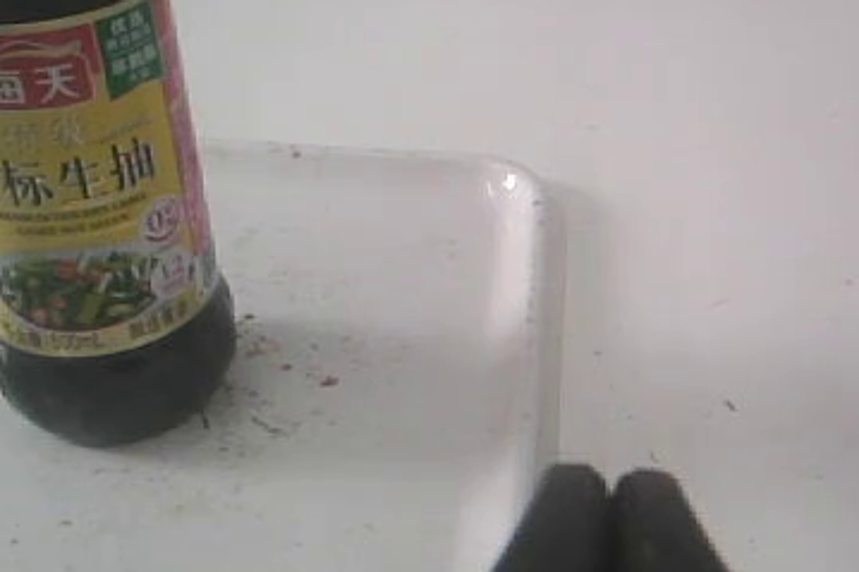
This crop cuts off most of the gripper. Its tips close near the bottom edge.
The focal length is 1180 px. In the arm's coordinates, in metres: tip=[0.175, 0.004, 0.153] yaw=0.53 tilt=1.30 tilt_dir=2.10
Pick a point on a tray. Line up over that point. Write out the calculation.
Tray: at (398, 415)
Spot straight below the gripper: below the picture
Gap right in the picture ≈ -0.058 m
Gap up in the picture ≈ 0.182 m
Picture right, in the arm's axes = (cos(yaw), sin(yaw)) = (cos(0.53), sin(0.53)) = (0.863, 0.506)
Picture up, in the arm's axes = (-sin(yaw), cos(yaw)) = (-0.506, 0.863)
Move = gap right * picture right + gap up * picture up = -0.058 * (0.863, 0.506) + 0.182 * (-0.506, 0.863) = (-0.142, 0.128) m
New position = tip + move = (0.175, 0.004) + (-0.142, 0.128) = (0.033, 0.132) m
Length of the move = sqrt((-0.142)^2 + 0.128^2) = 0.191 m
Lined up before moving (within 0.02 m)? 0.191 >= 0.02, so no
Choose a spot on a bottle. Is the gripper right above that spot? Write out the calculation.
Bottle: at (68, 128)
Spot straight below the gripper: below the picture
Gap right in the picture ≈ -0.129 m
Gap up in the picture ≈ 0.173 m
Picture right, in the arm's axes = (cos(yaw), sin(yaw)) = (cos(0.53), sin(0.53)) = (0.863, 0.506)
Picture up, in the arm's axes = (-sin(yaw), cos(yaw)) = (-0.506, 0.863)
Move = gap right * picture right + gap up * picture up = -0.129 * (0.863, 0.506) + 0.173 * (-0.506, 0.863) = (-0.199, 0.084) m
New position = tip + move = (0.175, 0.004) + (-0.199, 0.084) = (-0.024, 0.088) m
Length of the move = sqrt((-0.199)^2 + 0.084^2) = 0.216 m
Lined up (within 0.02 m)? 0.216 >= 0.02, so no
